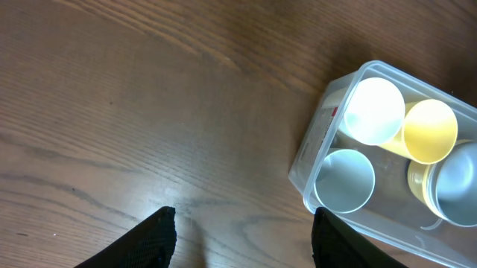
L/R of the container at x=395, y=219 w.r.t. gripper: right
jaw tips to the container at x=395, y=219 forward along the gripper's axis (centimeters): 22.4
